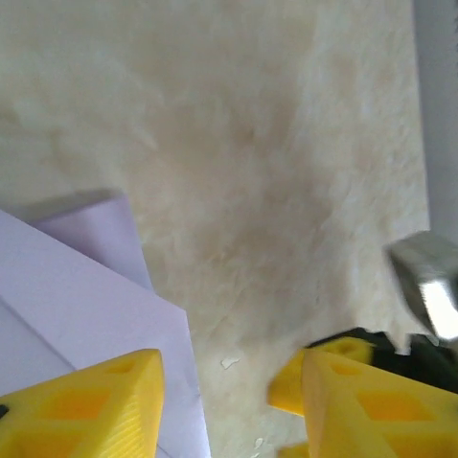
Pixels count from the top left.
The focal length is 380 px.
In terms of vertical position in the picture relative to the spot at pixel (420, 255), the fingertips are further down.
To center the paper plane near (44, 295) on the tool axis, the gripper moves 0.082 meters left and 0.025 meters down.
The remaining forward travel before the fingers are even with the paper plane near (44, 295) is 0.065 meters.
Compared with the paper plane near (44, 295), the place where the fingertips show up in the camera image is lower.
